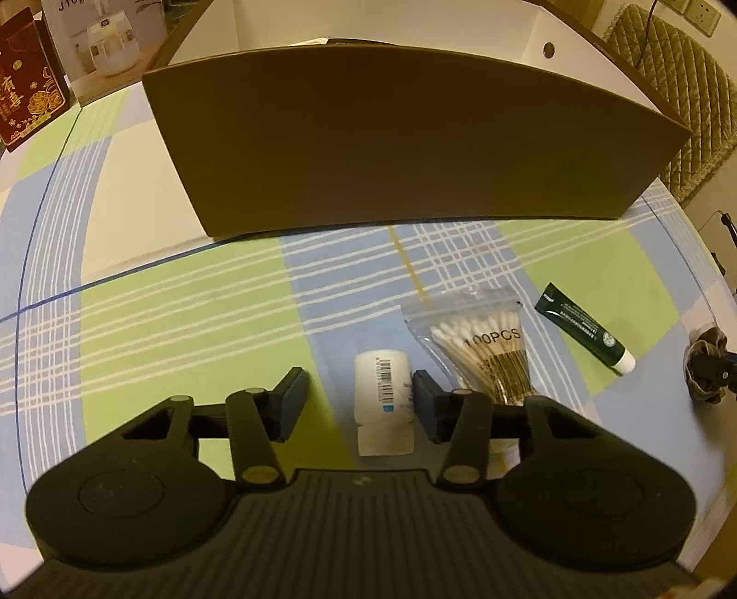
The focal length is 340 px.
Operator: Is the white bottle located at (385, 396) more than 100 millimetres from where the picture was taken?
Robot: yes
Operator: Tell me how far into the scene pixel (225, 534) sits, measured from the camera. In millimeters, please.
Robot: 42 millimetres
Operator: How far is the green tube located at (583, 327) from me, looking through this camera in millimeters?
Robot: 179 millimetres
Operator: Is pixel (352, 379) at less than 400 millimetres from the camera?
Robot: yes
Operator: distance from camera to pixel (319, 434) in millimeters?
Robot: 154 millimetres
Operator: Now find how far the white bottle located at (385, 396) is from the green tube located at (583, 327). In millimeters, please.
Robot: 130 millimetres
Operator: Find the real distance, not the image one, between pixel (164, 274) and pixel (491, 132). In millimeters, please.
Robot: 200 millimetres
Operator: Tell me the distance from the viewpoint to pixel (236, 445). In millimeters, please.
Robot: 70 millimetres
